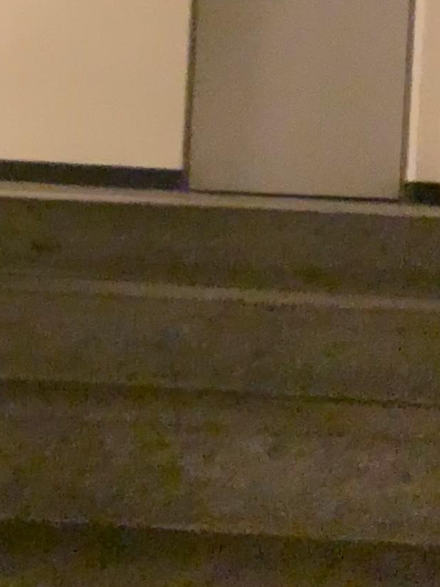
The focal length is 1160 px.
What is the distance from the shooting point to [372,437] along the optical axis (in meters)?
1.80

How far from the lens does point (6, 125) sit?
4.68 meters

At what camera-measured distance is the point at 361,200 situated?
2640 millimetres

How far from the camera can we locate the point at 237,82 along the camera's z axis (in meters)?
4.82

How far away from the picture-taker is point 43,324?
2.09 metres

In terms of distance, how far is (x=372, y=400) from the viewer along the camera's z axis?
196 cm

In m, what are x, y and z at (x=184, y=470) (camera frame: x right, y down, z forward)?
(-0.05, 0.26, 1.75)

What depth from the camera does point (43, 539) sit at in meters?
1.64

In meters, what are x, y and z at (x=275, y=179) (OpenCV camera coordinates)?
(0.23, -0.48, 4.86)

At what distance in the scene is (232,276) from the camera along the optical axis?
228 cm

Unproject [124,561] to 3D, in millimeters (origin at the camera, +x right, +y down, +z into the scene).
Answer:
(-128, 355, 1574)

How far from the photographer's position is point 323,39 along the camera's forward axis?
15.8ft
